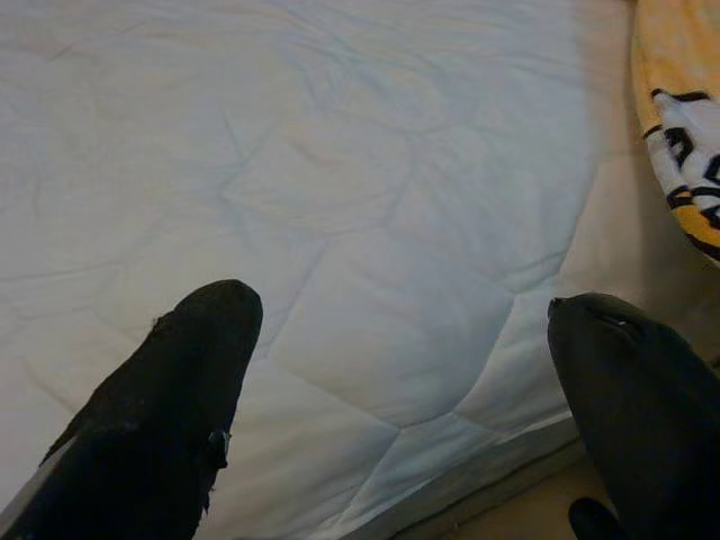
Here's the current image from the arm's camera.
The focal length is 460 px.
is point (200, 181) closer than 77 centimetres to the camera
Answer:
yes
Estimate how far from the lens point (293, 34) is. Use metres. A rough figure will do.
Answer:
0.43 metres
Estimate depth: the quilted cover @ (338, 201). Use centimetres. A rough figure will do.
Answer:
31 centimetres
